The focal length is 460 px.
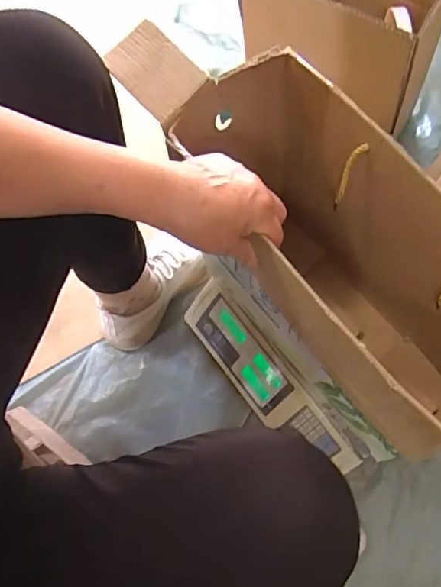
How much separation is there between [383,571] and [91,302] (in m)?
0.60

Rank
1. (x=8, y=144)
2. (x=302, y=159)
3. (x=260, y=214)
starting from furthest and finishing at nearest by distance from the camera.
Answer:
(x=302, y=159) > (x=260, y=214) > (x=8, y=144)

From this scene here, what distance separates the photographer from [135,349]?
74.6 cm

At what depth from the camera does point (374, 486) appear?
0.61 m

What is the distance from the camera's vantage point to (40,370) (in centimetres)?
76.1

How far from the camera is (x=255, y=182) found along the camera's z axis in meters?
0.37

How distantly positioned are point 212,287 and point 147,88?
0.31 metres

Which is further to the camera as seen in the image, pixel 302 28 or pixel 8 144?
pixel 302 28

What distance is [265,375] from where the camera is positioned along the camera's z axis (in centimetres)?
65.0

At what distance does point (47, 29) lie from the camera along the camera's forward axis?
39.9cm

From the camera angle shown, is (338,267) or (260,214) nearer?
(260,214)

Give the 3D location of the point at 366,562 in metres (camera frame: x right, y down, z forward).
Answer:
(0.206, 0.380, 0.581)

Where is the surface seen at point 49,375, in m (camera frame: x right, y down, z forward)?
(-0.262, 0.135, 0.750)

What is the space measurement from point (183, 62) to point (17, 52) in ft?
0.42

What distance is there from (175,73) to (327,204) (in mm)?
233

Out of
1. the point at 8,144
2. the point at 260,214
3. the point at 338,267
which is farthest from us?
the point at 338,267

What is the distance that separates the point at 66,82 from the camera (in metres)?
0.41

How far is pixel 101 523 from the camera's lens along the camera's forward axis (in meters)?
0.28

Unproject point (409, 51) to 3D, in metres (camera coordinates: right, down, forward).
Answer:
(0.243, -0.300, 0.612)

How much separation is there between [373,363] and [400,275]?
21.7 centimetres

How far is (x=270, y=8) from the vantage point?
2.218ft

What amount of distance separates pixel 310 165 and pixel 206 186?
0.23m

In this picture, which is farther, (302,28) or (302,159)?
(302,28)
